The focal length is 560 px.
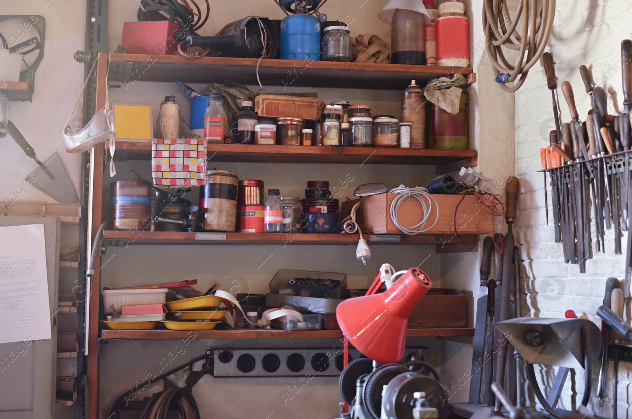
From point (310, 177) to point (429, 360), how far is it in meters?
1.13

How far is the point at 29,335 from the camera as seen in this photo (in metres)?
2.43

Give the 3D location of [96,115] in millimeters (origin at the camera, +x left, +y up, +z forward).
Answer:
(912, 391, 2320)

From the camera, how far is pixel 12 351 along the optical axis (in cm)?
241

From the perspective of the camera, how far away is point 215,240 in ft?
8.06

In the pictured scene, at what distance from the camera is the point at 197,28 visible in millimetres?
2736

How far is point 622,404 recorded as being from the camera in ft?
6.00

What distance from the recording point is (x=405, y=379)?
133 centimetres

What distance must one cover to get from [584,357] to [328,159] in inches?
57.6

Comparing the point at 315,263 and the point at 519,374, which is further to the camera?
the point at 315,263

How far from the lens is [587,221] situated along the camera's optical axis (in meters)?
1.99

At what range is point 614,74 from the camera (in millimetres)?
1914

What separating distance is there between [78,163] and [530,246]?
211cm

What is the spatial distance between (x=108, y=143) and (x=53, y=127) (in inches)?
18.4

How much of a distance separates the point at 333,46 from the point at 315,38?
0.10m

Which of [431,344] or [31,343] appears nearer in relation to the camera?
[31,343]

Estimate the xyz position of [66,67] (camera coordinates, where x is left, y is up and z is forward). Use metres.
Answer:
(1.21, 0.69, 2.70)

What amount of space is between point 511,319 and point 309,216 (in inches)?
40.0

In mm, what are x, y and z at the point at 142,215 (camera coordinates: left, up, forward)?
(763, -27, 2449)

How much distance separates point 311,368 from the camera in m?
2.75
